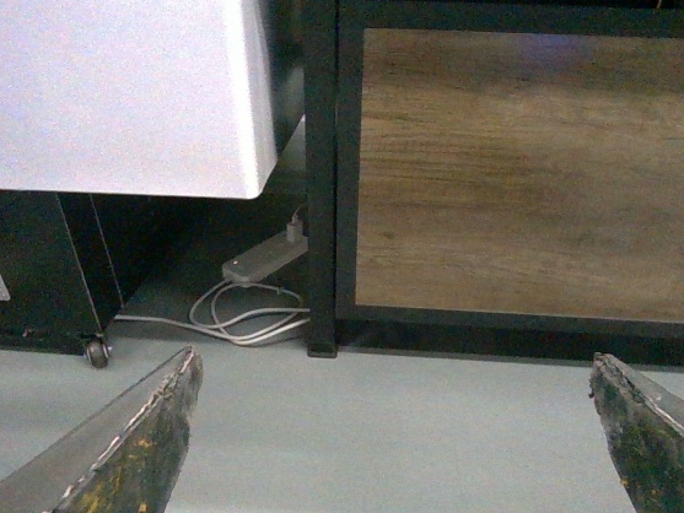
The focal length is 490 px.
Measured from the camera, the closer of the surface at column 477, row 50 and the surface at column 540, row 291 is the surface at column 477, row 50.
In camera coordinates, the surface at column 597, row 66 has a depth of 56.9 centimeters.
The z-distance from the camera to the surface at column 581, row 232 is 67.4 centimeters.
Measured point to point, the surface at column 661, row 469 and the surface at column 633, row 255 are 70.9 centimeters apart.
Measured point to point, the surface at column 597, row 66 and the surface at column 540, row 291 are 31.8 centimeters apart.
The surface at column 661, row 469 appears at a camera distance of 7.8 centimeters.
